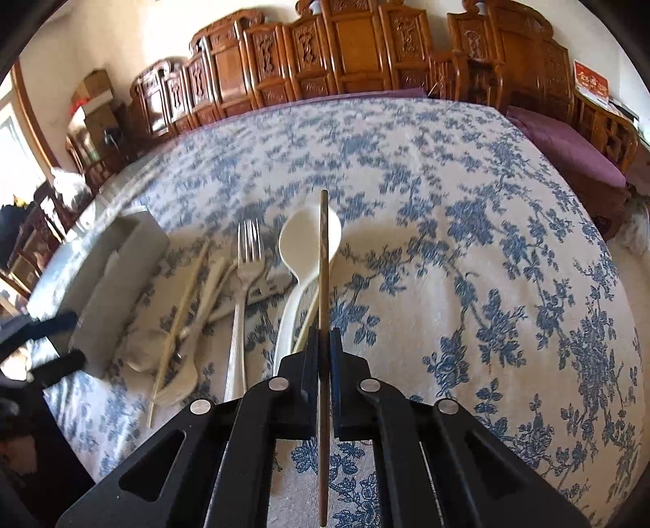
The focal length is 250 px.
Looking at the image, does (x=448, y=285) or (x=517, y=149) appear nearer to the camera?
(x=448, y=285)

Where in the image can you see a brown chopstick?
(323, 252)

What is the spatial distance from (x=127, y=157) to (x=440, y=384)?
2.182m

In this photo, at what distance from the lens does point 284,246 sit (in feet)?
0.675

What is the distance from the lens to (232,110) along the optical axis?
1.153 meters

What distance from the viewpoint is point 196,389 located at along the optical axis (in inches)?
6.16

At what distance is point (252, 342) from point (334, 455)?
9.8 centimetres

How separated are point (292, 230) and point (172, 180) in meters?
0.395

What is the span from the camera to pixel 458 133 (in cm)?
32.2

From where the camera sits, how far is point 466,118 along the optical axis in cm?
36.4

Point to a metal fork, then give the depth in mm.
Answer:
(248, 252), 233 mm

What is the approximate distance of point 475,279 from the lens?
0.167 metres

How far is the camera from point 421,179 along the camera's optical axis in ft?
0.831

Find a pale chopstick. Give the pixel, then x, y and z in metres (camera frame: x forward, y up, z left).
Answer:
(183, 300), at (0.209, -0.025, 0.133)

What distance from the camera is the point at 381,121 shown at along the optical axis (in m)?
0.383

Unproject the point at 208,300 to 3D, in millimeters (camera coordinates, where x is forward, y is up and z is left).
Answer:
(199, -23, 99)

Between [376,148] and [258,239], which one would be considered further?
[376,148]

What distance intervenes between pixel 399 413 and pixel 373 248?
0.155 meters

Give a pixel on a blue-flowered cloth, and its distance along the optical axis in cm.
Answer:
(487, 243), 18.3 cm

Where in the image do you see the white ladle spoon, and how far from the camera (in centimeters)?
(308, 240), 20.3 centimeters

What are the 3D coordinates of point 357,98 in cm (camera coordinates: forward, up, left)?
(88.7, 76.7, -14.9)
